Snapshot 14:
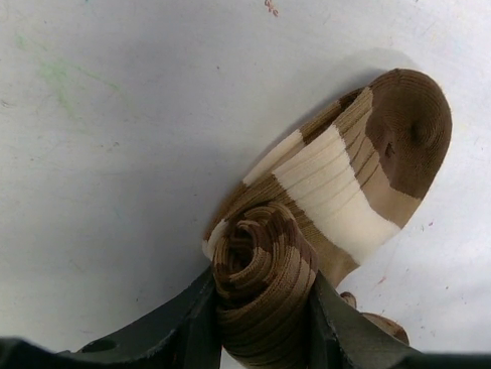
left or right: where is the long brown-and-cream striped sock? Right
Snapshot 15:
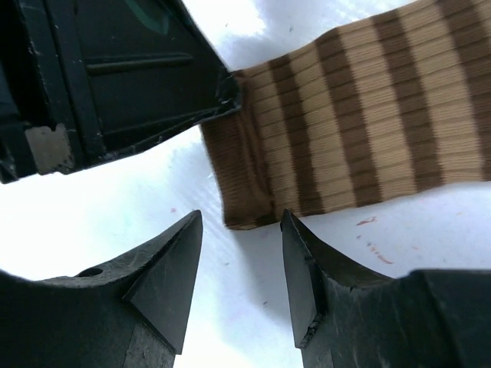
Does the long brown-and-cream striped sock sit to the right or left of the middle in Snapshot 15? Right
